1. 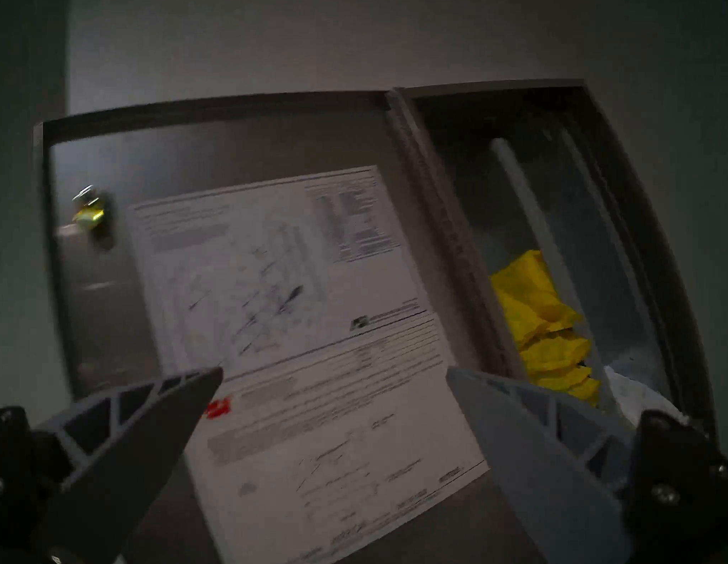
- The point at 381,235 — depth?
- 29.3 centimeters
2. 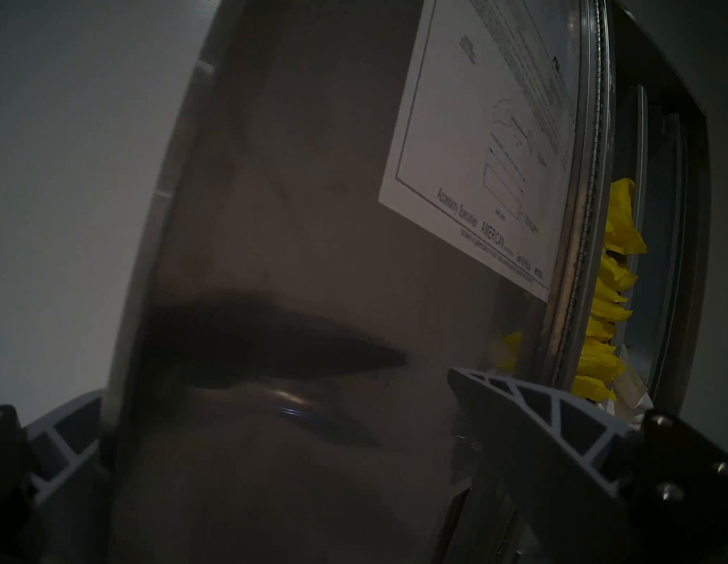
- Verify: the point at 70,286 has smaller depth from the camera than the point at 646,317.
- Yep
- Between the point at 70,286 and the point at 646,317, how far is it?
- 55.6 centimeters
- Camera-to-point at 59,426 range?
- 5.6 centimeters
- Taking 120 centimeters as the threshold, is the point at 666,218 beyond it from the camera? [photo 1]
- Nope
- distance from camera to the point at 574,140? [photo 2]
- 28.0 centimeters
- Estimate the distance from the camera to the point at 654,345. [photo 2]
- 38.7 centimeters
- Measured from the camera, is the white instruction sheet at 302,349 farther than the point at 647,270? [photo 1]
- Nope
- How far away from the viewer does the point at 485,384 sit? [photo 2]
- 9.3 centimeters
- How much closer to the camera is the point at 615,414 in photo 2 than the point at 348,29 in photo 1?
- 7.4 centimeters
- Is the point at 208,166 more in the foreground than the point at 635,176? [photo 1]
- Yep
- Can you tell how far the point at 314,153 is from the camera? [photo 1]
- 28.9 centimeters
